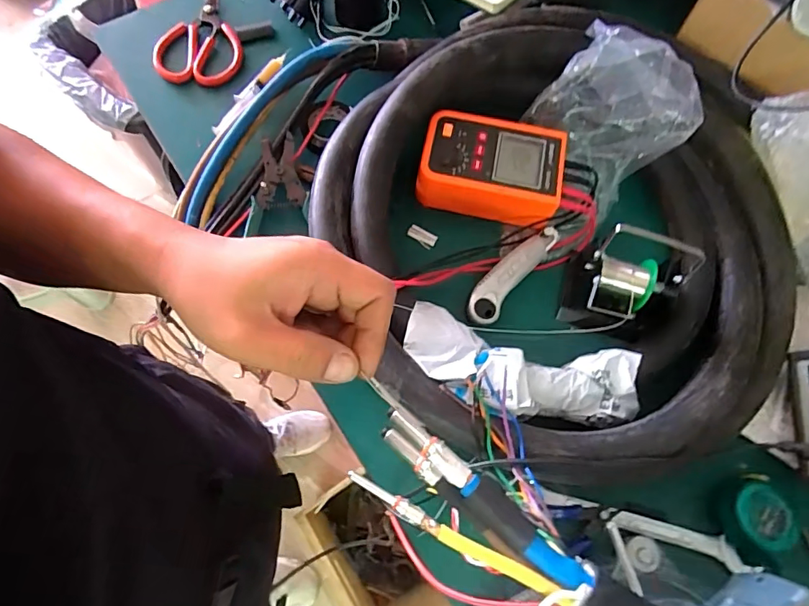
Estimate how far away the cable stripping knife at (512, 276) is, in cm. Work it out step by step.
Opposite edges: (551, 226), (472, 322)
Actual span parallel to the image plane ≈ 13.8 cm
Apparent span = sqrt((551 - 472)^2 + (322 - 226)^2) = 124 px
Focal length ≈ 490 px
Distance from the camera = focal length * actual span / apparent span = 490 * 13.8 / 124 = 54.5 cm
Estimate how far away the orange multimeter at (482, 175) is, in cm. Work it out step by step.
Opposite edges: (420, 157), (562, 184)
Actual span parallel to the image plane ≈ 16.7 cm
Apparent span = sqrt((562 - 420)^2 + (184 - 157)^2) = 145 px
Distance from the camera = focal length * actual span / apparent span = 490 * 16.7 / 145 = 56.4 cm
